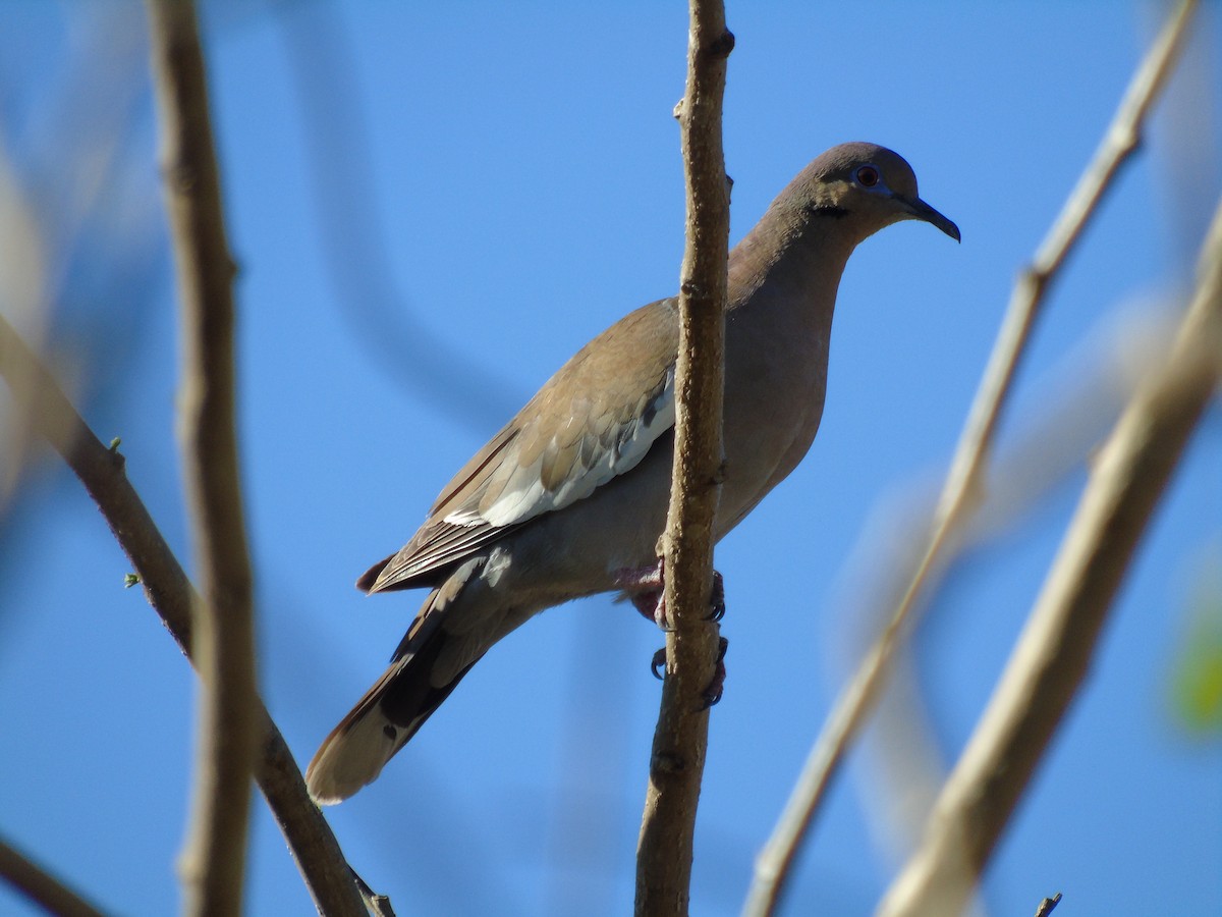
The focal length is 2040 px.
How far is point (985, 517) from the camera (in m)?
0.33
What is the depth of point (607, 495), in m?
0.64
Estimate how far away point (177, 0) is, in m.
0.33
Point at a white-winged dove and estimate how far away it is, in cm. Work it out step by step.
Pixel: (618, 456)
Opposite edges: (306, 774), (906, 167)
Size in the image = sqrt((906 - 306)^2 + (774 - 167)^2) = 853 px
True size: about 27.0 cm
Depth = focal length * true size / size in the image = 2040 * 27.0 / 853 = 64.6 cm
